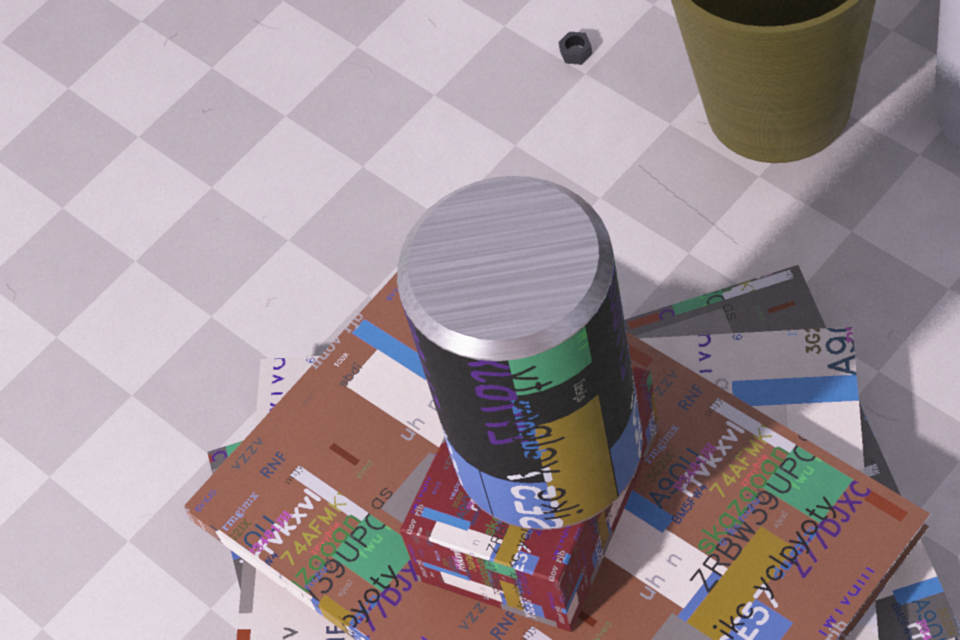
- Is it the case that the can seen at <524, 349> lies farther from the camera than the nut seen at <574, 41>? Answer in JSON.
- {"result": false}
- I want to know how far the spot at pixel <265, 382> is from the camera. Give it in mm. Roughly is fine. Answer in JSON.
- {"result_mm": 841}
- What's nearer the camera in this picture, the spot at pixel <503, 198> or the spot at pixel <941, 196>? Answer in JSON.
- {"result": "spot at pixel <503, 198>"}
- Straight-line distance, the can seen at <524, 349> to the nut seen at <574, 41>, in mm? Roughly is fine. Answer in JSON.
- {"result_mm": 339}
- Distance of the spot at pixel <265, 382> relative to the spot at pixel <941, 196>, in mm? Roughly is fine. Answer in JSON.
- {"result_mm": 285}
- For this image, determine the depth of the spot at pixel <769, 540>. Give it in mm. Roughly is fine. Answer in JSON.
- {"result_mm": 763}
